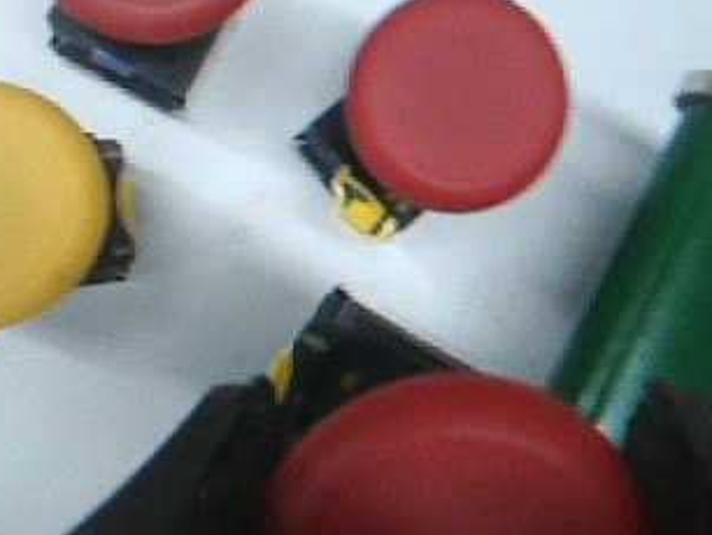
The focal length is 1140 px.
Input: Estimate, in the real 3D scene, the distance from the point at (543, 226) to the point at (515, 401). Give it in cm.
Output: 16.0
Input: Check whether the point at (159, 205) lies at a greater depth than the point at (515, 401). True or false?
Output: True.
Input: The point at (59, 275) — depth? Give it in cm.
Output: 17.8
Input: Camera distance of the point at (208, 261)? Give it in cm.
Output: 25.5
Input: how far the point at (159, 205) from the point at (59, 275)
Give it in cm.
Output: 7.6
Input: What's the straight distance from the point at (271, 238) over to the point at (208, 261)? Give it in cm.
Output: 1.5
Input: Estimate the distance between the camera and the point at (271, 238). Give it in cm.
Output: 25.7
